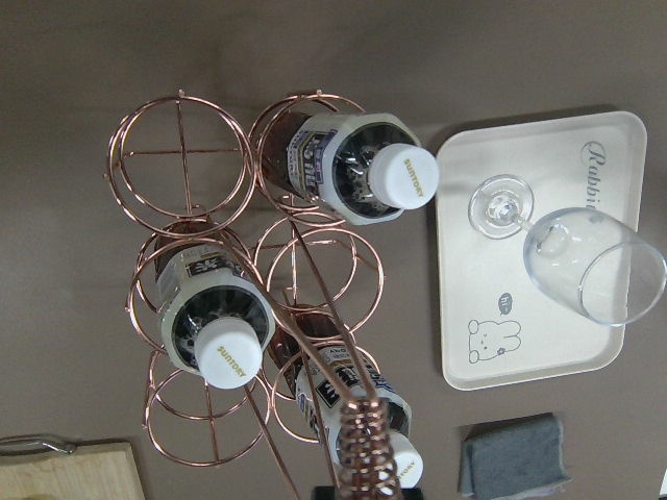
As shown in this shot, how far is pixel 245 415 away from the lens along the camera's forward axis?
566 mm

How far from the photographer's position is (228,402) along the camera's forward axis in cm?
55.8

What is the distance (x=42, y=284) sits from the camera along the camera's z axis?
48.9cm

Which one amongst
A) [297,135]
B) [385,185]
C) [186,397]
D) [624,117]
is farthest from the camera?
[186,397]

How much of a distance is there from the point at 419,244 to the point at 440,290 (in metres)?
0.060

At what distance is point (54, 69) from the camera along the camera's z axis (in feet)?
1.404

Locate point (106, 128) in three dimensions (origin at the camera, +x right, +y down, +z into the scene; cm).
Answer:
(-21.0, -11.5, 44.8)

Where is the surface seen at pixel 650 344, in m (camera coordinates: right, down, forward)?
(0.387, 0.112, 0.589)

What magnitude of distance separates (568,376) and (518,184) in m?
0.259

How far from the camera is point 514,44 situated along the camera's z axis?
18.15 inches

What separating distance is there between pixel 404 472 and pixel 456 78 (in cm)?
35.5

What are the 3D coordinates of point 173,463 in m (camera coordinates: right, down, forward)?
(-0.190, 0.249, 0.574)

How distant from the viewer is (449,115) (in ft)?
1.564

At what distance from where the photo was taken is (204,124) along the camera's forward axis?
1.498 ft

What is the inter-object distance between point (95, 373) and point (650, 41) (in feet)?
2.185

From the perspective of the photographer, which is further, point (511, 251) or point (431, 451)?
point (431, 451)

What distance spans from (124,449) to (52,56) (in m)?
0.423

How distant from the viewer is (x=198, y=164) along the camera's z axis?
0.467 m

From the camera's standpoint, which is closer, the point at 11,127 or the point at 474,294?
the point at 11,127

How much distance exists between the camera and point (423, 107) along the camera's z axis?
0.472 metres

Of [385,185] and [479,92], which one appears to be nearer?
[385,185]

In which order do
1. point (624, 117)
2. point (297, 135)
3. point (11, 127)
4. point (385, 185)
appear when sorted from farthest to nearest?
point (624, 117), point (11, 127), point (297, 135), point (385, 185)

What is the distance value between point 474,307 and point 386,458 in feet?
1.253
